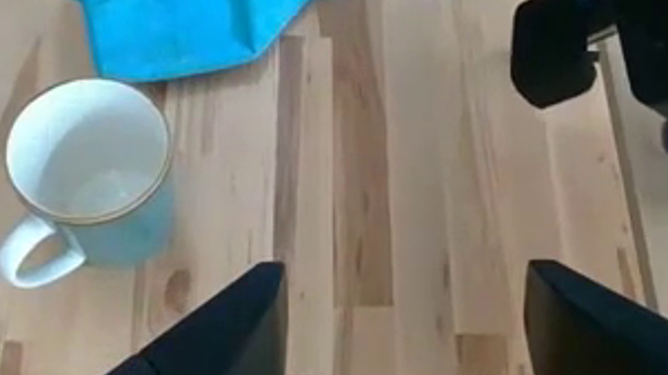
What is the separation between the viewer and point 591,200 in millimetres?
583

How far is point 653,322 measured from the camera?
3.23 inches

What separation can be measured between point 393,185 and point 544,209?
0.406 ft

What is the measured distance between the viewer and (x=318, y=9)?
63.1 centimetres

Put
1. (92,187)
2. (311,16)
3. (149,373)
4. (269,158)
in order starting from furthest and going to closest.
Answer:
(311,16) > (269,158) > (92,187) > (149,373)

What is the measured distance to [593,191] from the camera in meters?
0.587

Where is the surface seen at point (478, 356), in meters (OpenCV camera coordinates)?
(0.104, 0.121, 0.520)

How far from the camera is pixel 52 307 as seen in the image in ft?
1.643

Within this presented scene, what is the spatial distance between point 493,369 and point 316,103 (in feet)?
0.818

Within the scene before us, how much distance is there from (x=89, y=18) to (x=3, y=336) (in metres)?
0.254

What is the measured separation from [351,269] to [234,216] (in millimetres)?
97

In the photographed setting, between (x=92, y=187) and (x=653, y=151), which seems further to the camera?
(x=92, y=187)

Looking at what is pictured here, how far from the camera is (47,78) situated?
57.2 centimetres

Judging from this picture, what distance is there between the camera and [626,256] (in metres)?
0.566

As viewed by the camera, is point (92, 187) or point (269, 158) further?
point (269, 158)

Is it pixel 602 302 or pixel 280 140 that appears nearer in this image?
pixel 602 302

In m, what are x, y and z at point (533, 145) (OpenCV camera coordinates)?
(0.168, -0.036, 0.599)

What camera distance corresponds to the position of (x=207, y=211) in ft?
1.779

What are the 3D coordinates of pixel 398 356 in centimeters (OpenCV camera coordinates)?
(4.6, 12.0, 51.4)

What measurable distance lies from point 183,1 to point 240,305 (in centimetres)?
54.3

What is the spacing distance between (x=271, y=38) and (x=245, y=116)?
70 millimetres

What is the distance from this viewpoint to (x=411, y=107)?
60.1 centimetres

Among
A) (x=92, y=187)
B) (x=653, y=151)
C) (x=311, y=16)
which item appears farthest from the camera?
(x=311, y=16)
